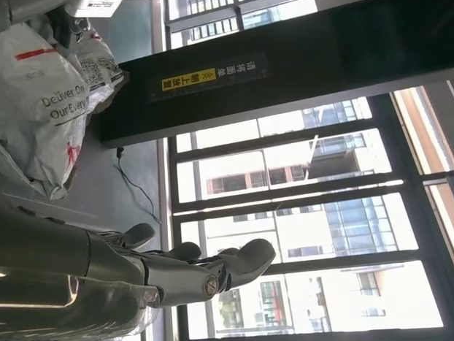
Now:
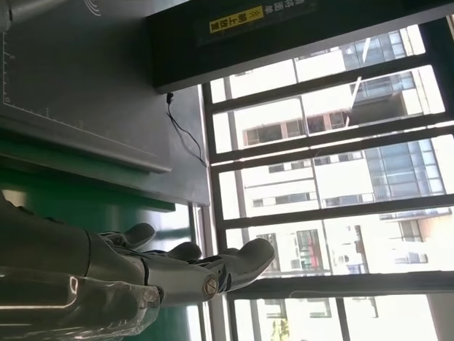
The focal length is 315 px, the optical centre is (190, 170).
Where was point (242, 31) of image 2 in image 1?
[195, 91]
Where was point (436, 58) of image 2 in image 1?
[381, 123]
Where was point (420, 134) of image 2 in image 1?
[372, 191]
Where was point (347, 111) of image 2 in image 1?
[305, 166]
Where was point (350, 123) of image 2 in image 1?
[309, 176]
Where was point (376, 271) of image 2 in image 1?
[338, 327]
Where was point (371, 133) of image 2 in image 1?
[328, 188]
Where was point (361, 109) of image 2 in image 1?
[319, 164]
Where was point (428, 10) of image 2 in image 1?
[370, 86]
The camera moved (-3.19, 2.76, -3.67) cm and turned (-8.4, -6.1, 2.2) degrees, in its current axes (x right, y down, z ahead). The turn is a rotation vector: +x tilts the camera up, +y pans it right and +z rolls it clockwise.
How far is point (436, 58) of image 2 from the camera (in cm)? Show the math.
In image 1: (381, 123)
Lens distortion: small
Corrected for the turn = (381, 123) rotated by (8.4, 6.1, -2.2) degrees = (436, 60)
Parallax in y = 60 - 58 = 2 px, too small to triangulate
Estimated depth ≈ 255.6 cm
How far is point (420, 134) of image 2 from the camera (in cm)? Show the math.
In image 1: (372, 191)
Lens distortion: small
Corrected for the turn = (372, 191) rotated by (8.4, 6.1, -2.2) degrees = (420, 136)
Parallax in y = 136 - 134 = 2 px, too small to triangulate
Estimated depth ≈ 254.4 cm
